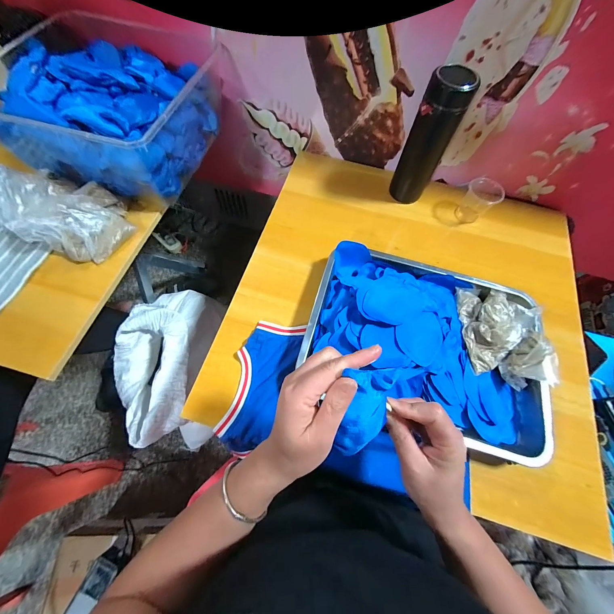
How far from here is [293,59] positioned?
51.5 centimetres

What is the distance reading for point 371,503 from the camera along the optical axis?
1.300ft

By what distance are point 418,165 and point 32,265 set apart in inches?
28.00

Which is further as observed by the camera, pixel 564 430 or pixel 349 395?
pixel 564 430

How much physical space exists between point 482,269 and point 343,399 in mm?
485

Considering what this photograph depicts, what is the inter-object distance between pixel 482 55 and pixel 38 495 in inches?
47.10

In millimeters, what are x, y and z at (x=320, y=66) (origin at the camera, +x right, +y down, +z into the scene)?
(25, -462, 507)

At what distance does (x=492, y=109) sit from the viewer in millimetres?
494

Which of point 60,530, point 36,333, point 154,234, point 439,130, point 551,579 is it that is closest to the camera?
point 36,333

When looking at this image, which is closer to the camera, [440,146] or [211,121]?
[440,146]

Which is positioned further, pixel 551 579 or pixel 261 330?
pixel 551 579

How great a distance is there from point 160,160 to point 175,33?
1.553 feet

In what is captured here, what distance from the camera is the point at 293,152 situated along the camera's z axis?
674 mm

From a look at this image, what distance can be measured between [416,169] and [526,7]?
24.2cm

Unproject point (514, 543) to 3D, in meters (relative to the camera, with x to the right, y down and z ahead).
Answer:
(0.555, 0.630, 0.705)

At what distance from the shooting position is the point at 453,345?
40.8 centimetres

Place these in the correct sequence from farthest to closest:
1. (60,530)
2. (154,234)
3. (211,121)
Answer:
1. (154,234)
2. (60,530)
3. (211,121)

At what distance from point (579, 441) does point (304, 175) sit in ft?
2.302

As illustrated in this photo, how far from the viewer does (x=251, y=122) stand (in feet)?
2.117

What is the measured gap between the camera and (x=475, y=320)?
0.435 meters

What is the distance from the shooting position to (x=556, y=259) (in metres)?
0.504

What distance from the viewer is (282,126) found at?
24.64 inches

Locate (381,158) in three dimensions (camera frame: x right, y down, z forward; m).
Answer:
(0.175, -0.348, 0.621)
